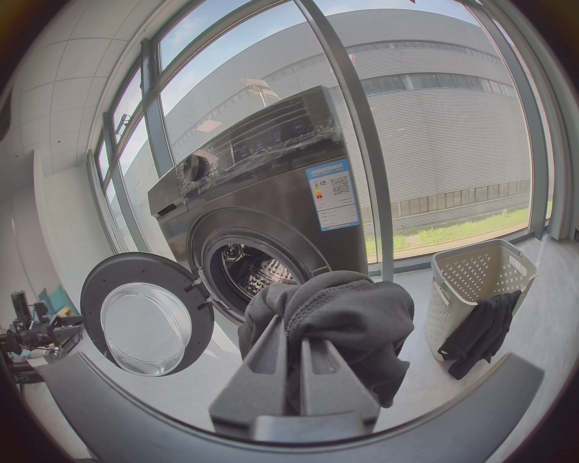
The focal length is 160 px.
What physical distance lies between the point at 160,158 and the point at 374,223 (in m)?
1.713

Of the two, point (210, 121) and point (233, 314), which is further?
point (210, 121)

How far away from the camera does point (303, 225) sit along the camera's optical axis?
28.4 cm

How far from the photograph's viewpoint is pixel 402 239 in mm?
848

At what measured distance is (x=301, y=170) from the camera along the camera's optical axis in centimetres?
24.6

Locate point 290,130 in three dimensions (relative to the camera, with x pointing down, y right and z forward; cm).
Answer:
(-15.8, 0.1, 22.0)

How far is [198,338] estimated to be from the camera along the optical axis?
434 millimetres

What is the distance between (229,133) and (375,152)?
634 mm

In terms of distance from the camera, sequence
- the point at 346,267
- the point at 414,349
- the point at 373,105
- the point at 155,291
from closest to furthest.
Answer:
the point at 346,267, the point at 155,291, the point at 414,349, the point at 373,105

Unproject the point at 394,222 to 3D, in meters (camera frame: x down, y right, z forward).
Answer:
(-0.054, 0.627, 0.831)

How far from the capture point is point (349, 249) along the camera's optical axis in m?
0.276

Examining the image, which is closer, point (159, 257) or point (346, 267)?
point (346, 267)

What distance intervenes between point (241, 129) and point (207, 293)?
0.505m

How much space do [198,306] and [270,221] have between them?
0.399 meters

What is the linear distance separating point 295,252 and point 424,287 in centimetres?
86.7

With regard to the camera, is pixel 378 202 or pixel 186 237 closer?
pixel 186 237

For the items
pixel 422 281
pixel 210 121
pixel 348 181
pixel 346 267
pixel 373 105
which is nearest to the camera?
pixel 348 181

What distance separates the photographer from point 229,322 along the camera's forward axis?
0.530 meters

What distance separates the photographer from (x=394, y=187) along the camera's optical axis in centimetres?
74.8

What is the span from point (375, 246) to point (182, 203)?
98.5 cm

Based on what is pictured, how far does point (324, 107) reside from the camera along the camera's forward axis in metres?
0.195

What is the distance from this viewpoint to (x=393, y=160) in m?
0.694

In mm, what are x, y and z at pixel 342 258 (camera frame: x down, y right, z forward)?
(52, 100, 287)
